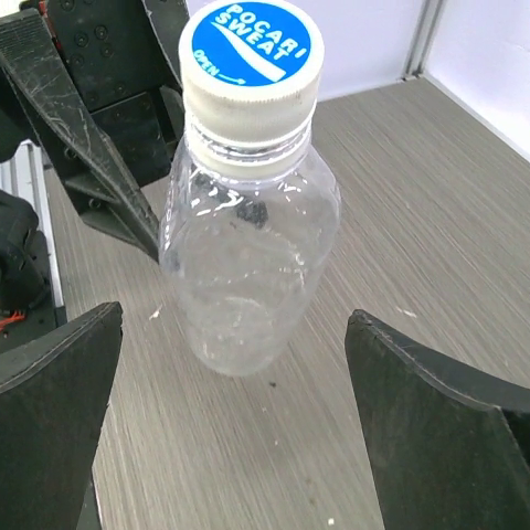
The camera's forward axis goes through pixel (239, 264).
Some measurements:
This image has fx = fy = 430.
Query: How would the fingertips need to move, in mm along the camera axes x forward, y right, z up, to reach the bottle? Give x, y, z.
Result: (-29, 6, 30)
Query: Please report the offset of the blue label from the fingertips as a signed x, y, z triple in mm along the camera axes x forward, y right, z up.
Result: (-62, 5, 63)
